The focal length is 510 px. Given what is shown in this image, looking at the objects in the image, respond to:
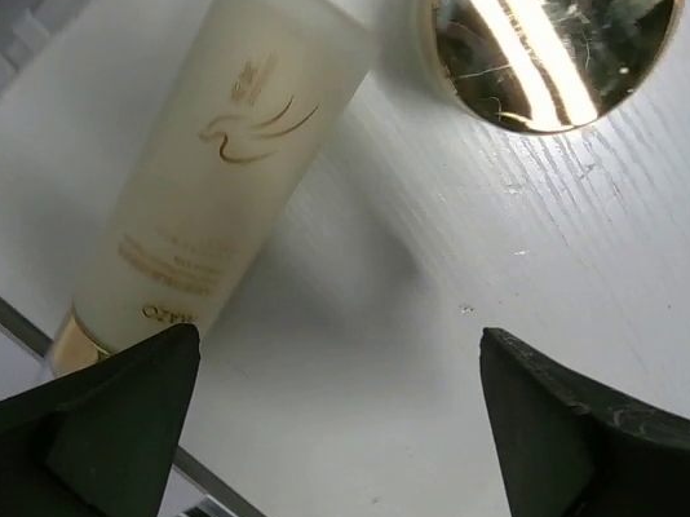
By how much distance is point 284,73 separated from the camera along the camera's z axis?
0.402 ft

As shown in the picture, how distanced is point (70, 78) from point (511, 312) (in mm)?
169

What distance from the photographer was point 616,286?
0.607ft

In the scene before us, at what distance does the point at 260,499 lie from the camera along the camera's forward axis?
0.226 metres

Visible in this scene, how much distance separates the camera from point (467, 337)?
194mm

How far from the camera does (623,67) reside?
114 mm

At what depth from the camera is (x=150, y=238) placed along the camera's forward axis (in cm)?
14.0

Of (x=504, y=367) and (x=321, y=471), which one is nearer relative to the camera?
(x=504, y=367)

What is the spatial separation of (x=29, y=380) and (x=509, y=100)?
0.201 meters

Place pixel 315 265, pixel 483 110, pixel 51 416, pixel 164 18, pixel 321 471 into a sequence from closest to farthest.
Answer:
pixel 51 416 < pixel 483 110 < pixel 164 18 < pixel 315 265 < pixel 321 471

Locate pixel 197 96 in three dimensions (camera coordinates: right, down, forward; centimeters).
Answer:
(-3.7, -4.0, 12.8)

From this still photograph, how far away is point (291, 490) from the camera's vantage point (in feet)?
0.735

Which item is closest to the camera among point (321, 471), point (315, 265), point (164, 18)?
point (164, 18)

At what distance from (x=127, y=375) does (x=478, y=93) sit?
0.099 metres

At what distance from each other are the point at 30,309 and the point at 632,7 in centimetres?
21.1

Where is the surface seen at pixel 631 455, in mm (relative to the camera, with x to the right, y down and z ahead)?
(38, 26, 66)

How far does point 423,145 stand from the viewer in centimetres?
16.6

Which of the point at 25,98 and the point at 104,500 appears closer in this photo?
the point at 104,500

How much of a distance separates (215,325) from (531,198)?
12.3 centimetres

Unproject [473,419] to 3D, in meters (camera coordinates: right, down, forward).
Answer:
(0.054, 0.068, 0.209)

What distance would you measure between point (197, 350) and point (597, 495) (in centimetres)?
11.5

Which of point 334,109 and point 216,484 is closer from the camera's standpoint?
point 334,109

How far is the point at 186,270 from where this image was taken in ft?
0.460
